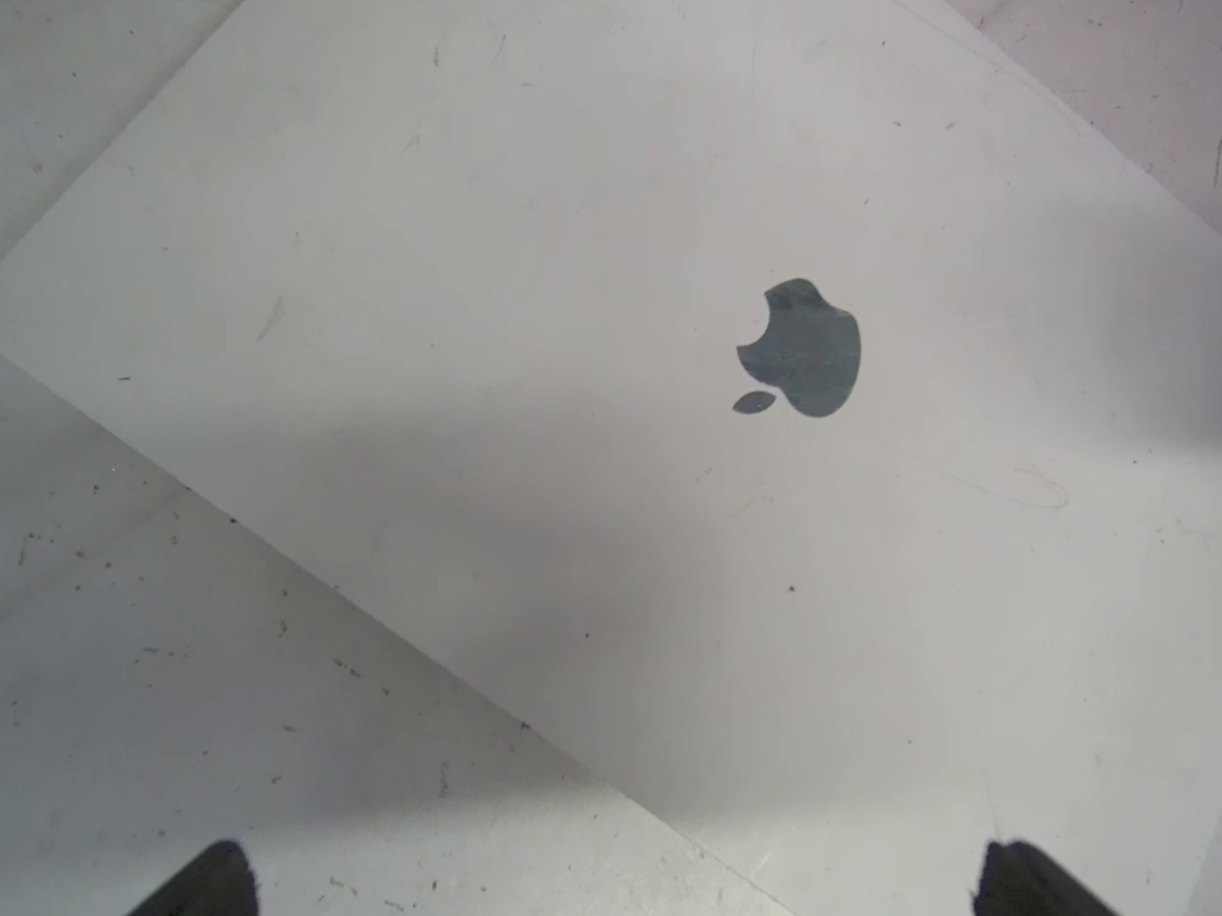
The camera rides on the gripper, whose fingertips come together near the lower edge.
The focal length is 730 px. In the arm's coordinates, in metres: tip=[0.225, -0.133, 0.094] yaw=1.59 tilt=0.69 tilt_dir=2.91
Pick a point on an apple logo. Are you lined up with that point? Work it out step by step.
Apple logo: at (802, 356)
Where the gripper would land if lowered vertically: (562, 775)
Gap right in the image ≈ 0.056 m
Gap up in the image ≈ 0.093 m
Image right, in the arm's axes = (cos(yaw), sin(yaw)) = (cos(1.59), sin(1.59)) = (-0.019, 1.000)
Image up, in the arm's axes = (-sin(yaw), cos(yaw)) = (-1.000, -0.019)
Move = gap right × image right + gap up × image up = 0.056 × (-0.019, 1.000) + 0.093 × (-1.000, -0.019) = (-0.094, 0.054) m
New position = tip + move = (0.225, -0.133) + (-0.094, 0.054) = (0.131, -0.079) m
Distance to move = √((-0.094)² + 0.054²) = 0.108 m
Lined up (within 0.02 m)? 0.108 ≥ 0.02, so no
